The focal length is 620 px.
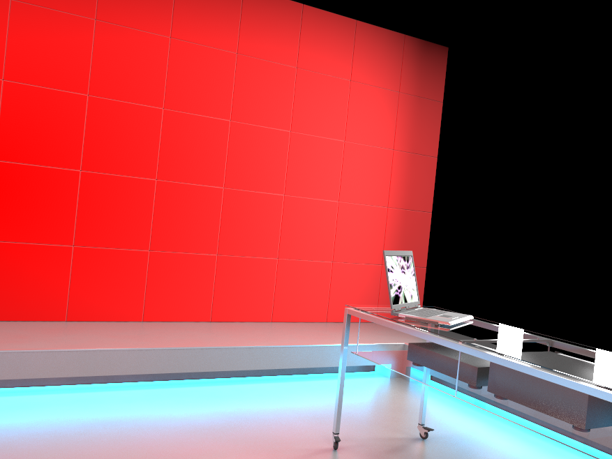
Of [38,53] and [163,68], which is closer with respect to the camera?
[38,53]

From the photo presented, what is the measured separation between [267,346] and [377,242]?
170 cm

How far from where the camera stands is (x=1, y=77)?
152 inches

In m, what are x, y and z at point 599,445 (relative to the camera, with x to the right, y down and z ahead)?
(0.90, 0.66, 1.86)

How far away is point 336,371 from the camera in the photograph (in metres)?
4.46

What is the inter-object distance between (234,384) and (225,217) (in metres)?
1.28

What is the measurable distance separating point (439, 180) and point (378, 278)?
3.44 ft

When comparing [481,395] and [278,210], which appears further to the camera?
[278,210]

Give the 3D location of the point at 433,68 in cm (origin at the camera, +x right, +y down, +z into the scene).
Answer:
(114, -143, 546)

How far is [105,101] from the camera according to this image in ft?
13.7

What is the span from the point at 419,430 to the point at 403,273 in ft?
3.00

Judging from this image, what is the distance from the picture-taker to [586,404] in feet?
6.42

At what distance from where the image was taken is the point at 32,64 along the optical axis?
3.95 m

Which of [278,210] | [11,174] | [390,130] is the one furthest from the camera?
[390,130]

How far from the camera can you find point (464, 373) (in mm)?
2444

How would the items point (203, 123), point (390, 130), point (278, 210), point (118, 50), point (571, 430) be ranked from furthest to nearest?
point (390, 130)
point (278, 210)
point (203, 123)
point (118, 50)
point (571, 430)

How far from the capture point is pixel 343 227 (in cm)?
512

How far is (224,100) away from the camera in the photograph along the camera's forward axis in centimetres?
456

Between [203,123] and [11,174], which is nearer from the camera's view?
[11,174]

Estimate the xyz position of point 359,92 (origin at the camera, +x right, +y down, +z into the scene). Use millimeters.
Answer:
(446, -1137, 5110)

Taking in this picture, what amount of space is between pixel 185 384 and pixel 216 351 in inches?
11.2

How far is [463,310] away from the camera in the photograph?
5.10m

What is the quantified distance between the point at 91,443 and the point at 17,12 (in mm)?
2686
